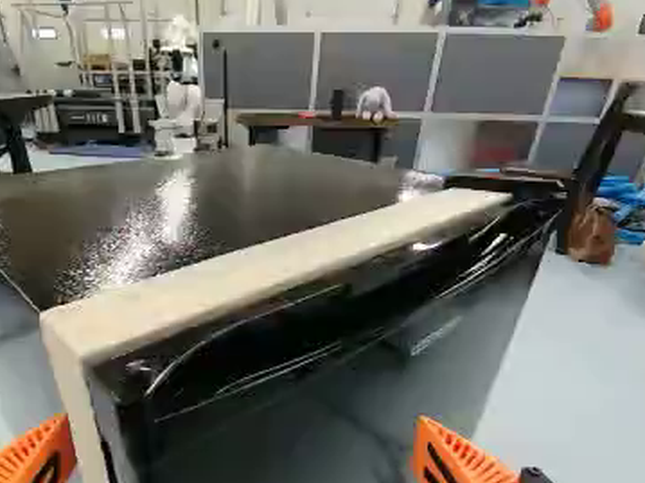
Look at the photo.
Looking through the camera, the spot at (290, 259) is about 0.268 meters away.
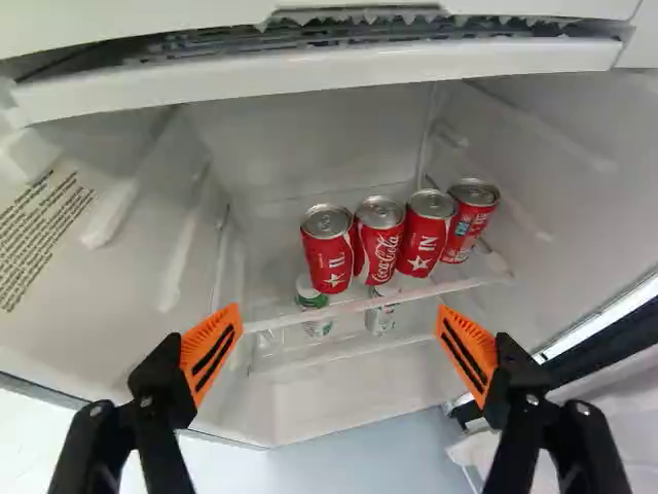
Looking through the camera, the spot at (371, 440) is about 0.529 meters away.
